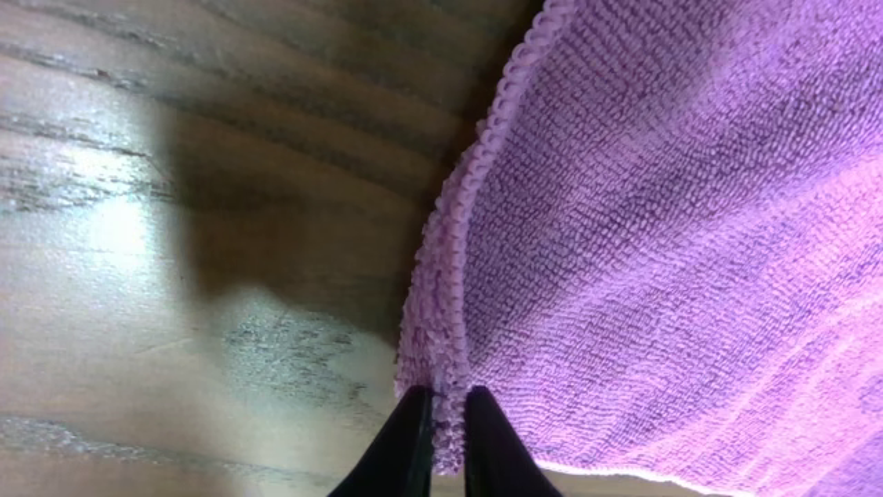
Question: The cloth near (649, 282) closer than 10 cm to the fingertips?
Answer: Yes

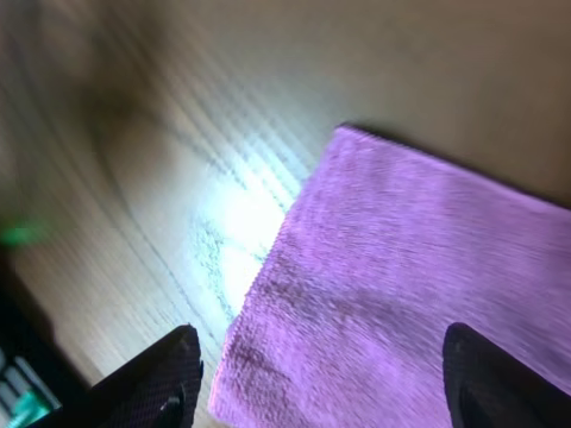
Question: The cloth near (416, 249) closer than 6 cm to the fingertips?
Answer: No

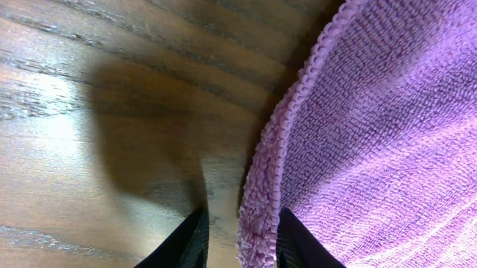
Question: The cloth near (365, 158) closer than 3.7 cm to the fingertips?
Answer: No

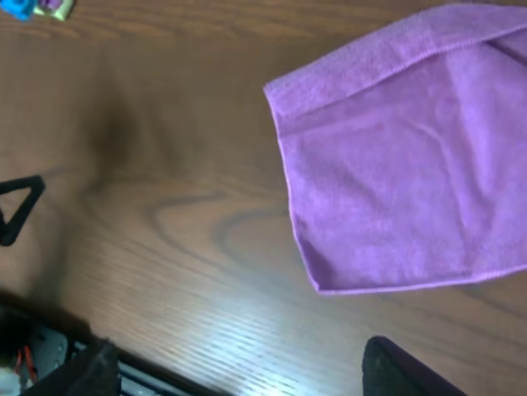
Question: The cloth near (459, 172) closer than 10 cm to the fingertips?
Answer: No

